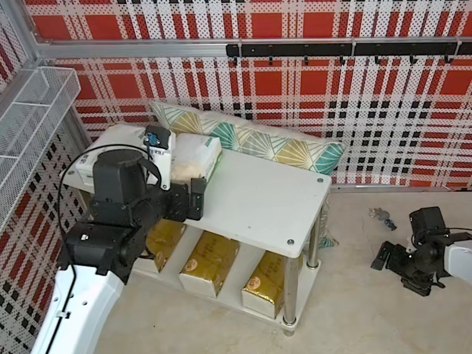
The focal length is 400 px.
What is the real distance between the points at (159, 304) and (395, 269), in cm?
56.6
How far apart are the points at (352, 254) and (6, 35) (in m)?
0.94
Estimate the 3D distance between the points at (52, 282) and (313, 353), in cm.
66.6
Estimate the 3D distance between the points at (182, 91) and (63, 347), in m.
0.77
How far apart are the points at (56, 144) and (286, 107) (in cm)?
60.5
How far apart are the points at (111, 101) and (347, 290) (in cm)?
77.9
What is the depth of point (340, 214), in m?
1.17
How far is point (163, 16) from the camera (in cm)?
87.8
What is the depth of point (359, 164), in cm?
125.0
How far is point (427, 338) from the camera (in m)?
0.92
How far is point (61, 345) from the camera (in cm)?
42.2
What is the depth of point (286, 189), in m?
0.75
